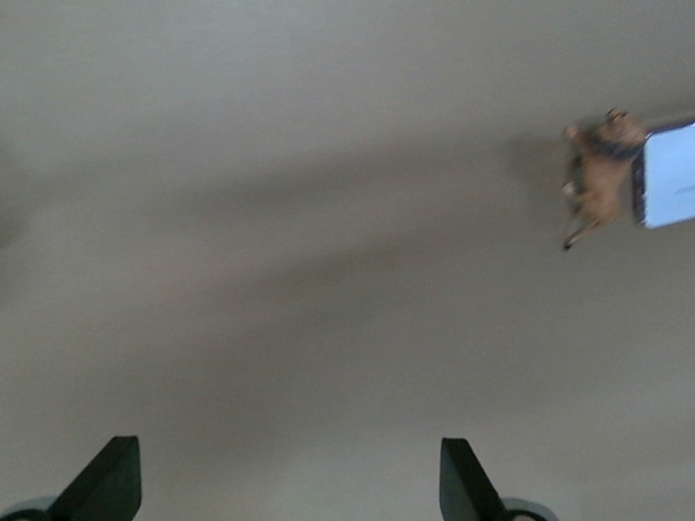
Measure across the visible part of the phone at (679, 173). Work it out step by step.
Physical size ~ 8.6 cm
Edges: (679, 124), (679, 221)
Apparent size = 221 - 124 = 97 px
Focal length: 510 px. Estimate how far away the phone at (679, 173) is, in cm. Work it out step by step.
Distance from the camera = focal length * physical size / apparent size = 510 * 8.6 / 97 = 45.2 cm
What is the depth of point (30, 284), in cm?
44.5
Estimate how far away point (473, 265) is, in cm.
47.1
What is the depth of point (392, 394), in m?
0.511
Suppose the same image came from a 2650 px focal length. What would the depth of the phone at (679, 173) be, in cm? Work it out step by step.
Distance from the camera = focal length * physical size / apparent size = 2650 * 8.6 / 97 = 234.9 cm
